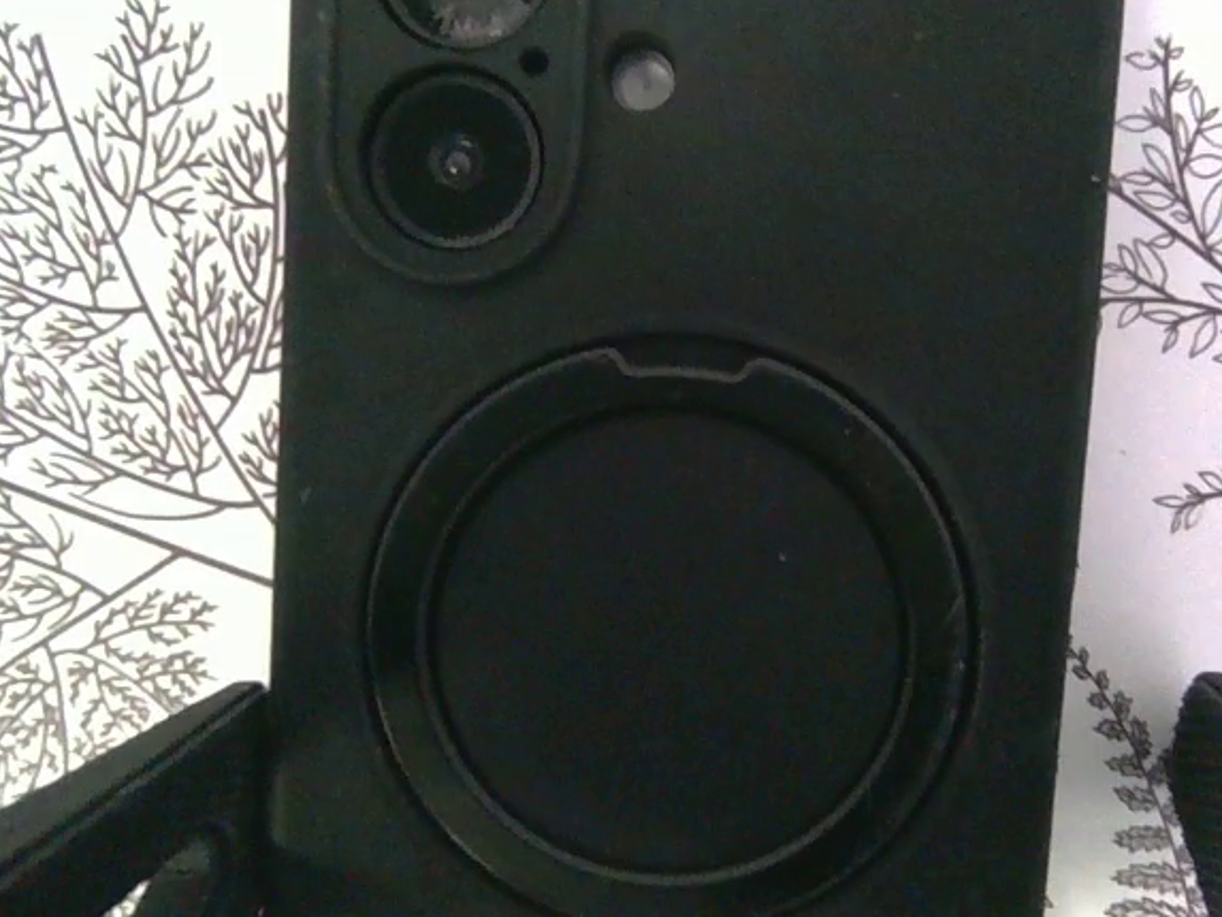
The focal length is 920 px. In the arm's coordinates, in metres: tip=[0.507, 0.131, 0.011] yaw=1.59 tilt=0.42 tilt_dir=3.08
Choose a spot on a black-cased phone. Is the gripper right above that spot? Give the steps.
Black-cased phone: at (700, 129)
Where the gripper would land: (738, 739)
Error right in the image ≈ -0.004 m
Error up in the image ≈ 0.060 m
Image right, in the arm's axes = (cos(yaw), sin(yaw)) = (cos(1.59), sin(1.59)) = (-0.019, 1.000)
Image up, in the arm's axes = (-sin(yaw), cos(yaw)) = (-1.000, -0.019)
Move = error right × image right + error up × image up = -0.004 × (-0.019, 1.000) + 0.060 × (-1.000, -0.019) = (-0.060, -0.005) m
Goal = tip + move = (0.507, 0.131) + (-0.060, -0.005) = (0.447, 0.126) m
Length of the move = √((-0.060)² + (-0.005)²) = 0.060 m
Lined up (within 0.02 m)? 0.060 ≥ 0.02, so no
